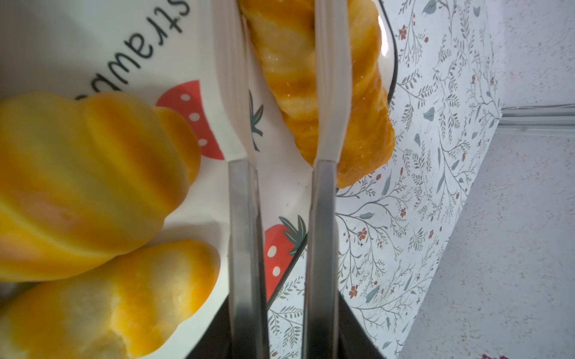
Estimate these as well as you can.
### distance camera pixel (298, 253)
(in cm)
17.3

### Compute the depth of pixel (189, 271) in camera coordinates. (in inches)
4.4

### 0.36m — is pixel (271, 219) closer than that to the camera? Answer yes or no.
Yes

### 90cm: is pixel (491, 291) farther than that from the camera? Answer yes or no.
No

